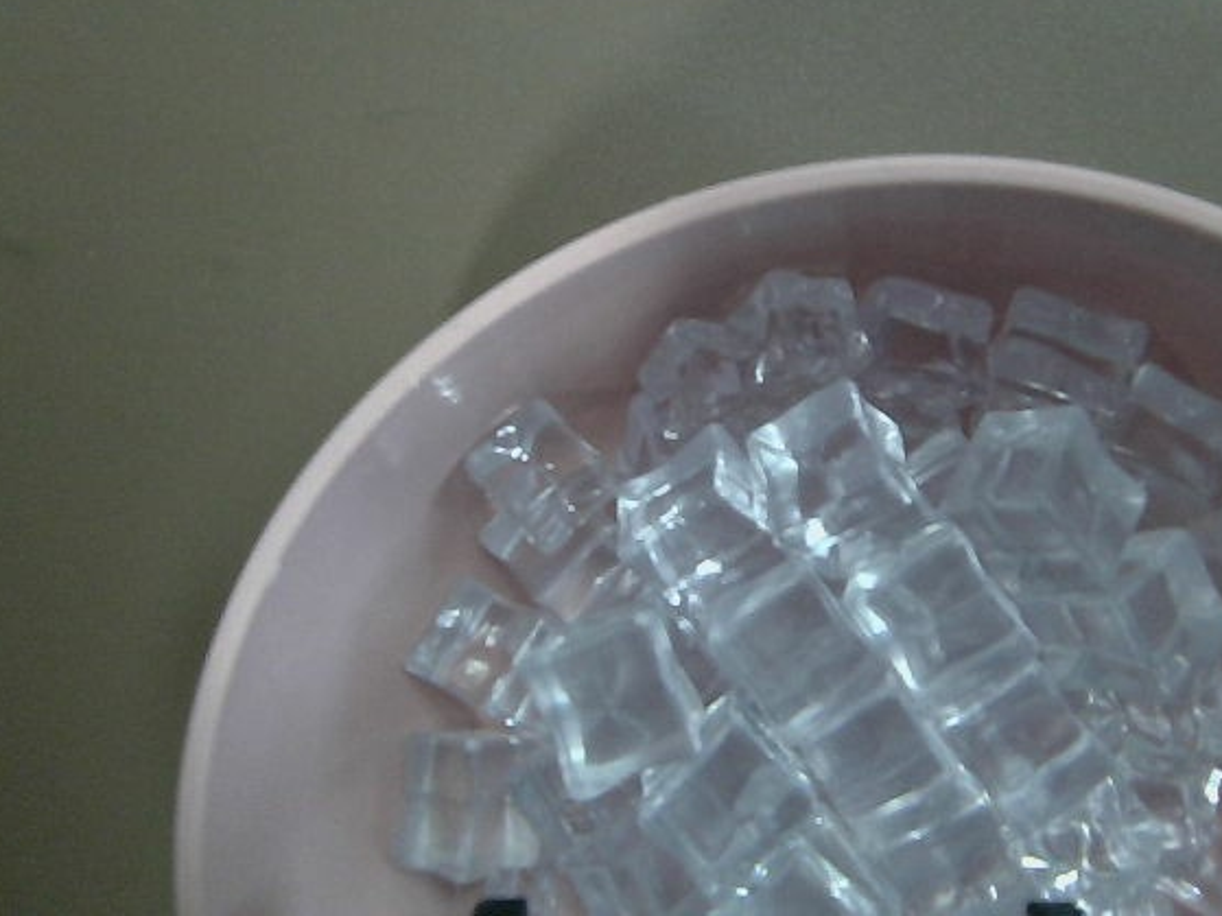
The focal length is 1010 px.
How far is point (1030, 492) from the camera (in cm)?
17.1
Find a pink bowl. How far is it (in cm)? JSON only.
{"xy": [307, 707], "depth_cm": 16.2}
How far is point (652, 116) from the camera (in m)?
0.221
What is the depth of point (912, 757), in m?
0.175
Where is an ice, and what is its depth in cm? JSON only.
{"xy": [613, 696], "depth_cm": 17.0}
